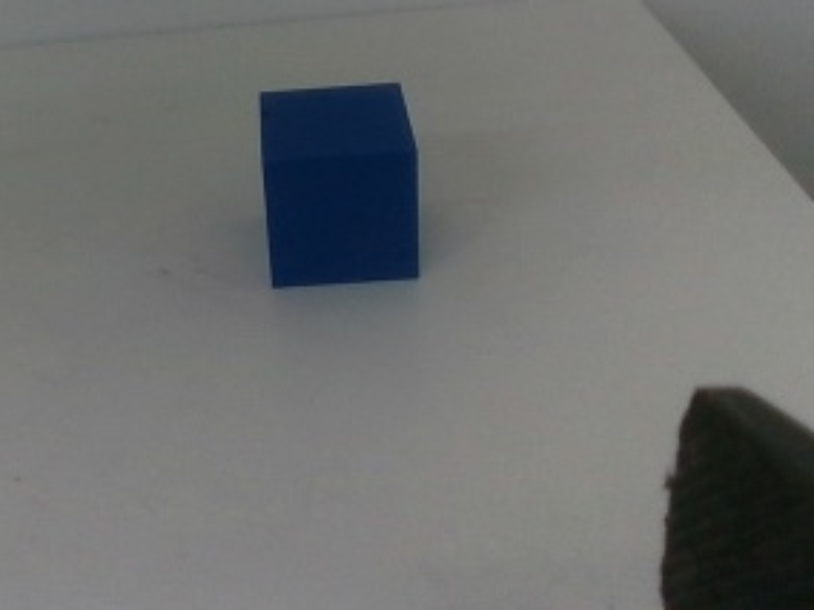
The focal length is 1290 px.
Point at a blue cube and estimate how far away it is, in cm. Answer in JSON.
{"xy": [339, 153], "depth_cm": 42.6}
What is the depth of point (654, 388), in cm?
38.8
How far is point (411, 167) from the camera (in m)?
0.428
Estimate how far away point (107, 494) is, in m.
0.364
